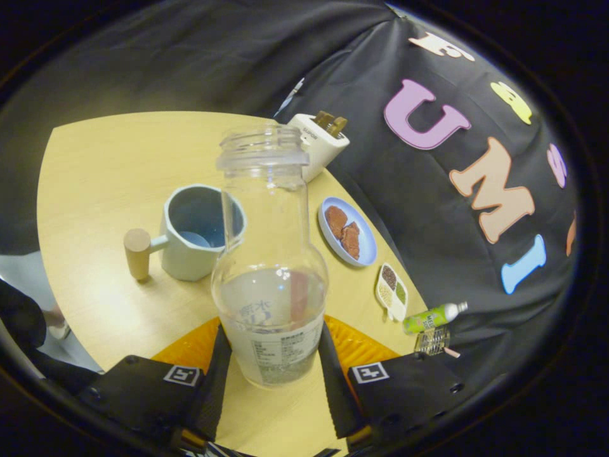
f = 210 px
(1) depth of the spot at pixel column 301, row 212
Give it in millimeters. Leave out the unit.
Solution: 95
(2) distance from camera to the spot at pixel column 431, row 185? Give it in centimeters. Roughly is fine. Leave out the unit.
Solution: 66
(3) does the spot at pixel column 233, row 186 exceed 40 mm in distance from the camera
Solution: Yes
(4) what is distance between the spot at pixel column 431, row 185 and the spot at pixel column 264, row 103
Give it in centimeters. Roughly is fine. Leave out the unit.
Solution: 77
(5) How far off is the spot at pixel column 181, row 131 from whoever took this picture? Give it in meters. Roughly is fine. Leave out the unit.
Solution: 0.39
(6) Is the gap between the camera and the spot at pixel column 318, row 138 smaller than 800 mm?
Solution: Yes
